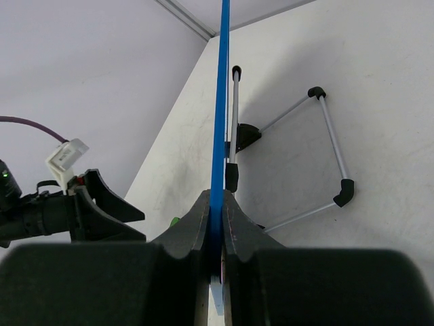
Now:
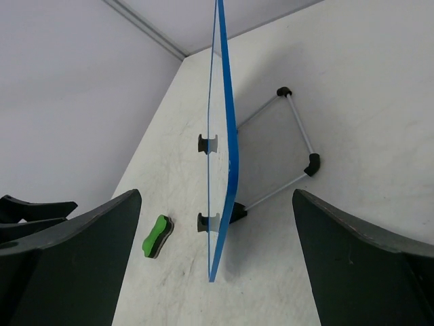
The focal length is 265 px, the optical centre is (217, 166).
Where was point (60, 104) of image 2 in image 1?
[80, 89]
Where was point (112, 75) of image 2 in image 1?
[133, 58]
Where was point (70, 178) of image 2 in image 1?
[91, 163]
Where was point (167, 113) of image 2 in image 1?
[189, 101]
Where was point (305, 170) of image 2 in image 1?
[334, 199]
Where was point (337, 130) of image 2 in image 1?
[380, 153]
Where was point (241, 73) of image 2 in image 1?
[269, 63]
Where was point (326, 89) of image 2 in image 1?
[370, 98]
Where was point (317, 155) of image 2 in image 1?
[352, 182]
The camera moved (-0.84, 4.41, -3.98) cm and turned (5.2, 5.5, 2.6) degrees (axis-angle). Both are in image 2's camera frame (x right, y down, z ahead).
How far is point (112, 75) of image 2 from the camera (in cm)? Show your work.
Match in image 1: (133, 58)
Lens distortion: small
With the camera's turn undone = (133, 58) rotated by (-5.2, -5.5, -2.6) degrees = (103, 86)
Parallax in y = 86 - 75 = 11 px
Pixels from centre = 86 - 166 = -80 px
Depth = (focal length * move down - pixels from centre * move ahead) / parallax = (265 * 4.41 - (-80) * (-3.98)) / 11 = (1168.65 - 318.4) / 11 = 850.25 / 11 = 77.3 cm
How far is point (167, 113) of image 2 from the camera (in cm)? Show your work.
Match in image 1: (189, 101)
Lens distortion: small
With the camera's turn undone = (189, 101) rotated by (-5.2, -5.5, -2.6) degrees = (161, 127)
Parallax in y = 127 - 113 = 14 px
Pixels from centre = 127 - 166 = -39 px
Depth = (focal length * move down - pixels from centre * move ahead) / parallax = (265 * 4.41 - (-39) * (-3.98)) / 14 = (1168.65 - 155.22) / 14 = 1013.43 / 14 = 72.4 cm
